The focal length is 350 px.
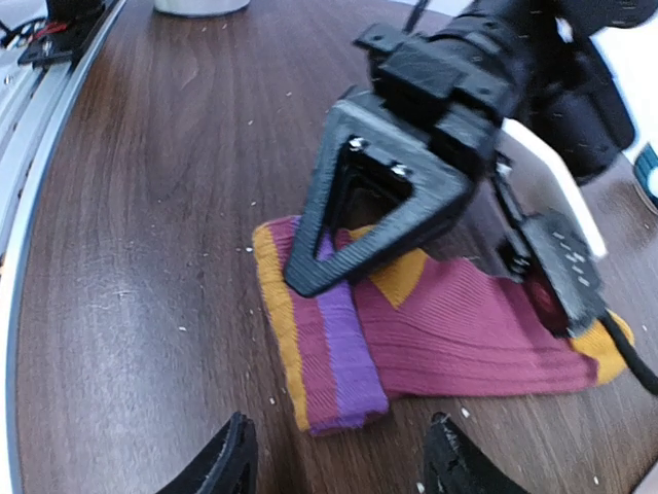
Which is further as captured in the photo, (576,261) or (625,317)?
(625,317)

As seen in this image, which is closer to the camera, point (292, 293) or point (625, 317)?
point (292, 293)

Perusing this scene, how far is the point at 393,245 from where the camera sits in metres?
0.133

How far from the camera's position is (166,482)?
0.099 metres

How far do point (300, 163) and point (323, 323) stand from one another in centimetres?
11.0

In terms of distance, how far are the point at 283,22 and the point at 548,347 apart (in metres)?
0.391

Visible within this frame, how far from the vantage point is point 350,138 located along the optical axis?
0.136 m

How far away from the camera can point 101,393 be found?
4.32 inches

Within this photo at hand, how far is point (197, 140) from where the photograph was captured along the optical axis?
19.8cm

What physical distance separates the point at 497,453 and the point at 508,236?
0.340 feet

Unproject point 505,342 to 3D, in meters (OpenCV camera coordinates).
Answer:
(0.090, 0.051, 0.164)

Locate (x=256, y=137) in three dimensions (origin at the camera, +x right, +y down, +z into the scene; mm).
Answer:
(-49, -68, 211)

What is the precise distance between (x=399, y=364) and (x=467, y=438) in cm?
7.3

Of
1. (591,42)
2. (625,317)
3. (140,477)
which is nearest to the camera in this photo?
(140,477)

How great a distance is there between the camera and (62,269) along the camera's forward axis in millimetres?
132

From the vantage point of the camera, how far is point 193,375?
4.97 inches

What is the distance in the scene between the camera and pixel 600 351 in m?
0.160

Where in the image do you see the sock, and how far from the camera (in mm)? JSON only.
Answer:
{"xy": [483, 330], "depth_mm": 165}
